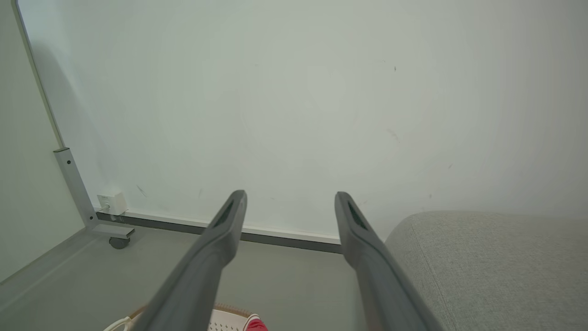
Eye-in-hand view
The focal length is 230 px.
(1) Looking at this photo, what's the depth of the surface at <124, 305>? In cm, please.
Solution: Roughly 62.7 cm from the viewpoint.
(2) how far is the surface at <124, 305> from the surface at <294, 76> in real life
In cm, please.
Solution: That's roughly 80.3 cm.
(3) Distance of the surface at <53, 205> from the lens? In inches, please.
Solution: 27.7 in from the camera.
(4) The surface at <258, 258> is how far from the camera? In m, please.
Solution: Maybe 0.792 m.
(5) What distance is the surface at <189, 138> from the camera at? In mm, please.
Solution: Maybe 740 mm.
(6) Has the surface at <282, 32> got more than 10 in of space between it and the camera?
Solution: Yes
